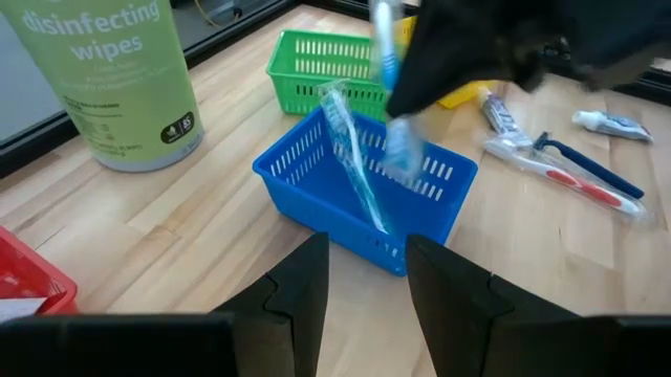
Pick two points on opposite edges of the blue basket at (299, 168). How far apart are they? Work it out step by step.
True size ≈ 15.2 cm
Edge pixels: (273, 144), (452, 225)
Size in the image = √((452 - 273)² + (225 - 144)²) = 196 px
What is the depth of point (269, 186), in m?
0.265
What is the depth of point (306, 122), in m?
0.303
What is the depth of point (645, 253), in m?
0.306
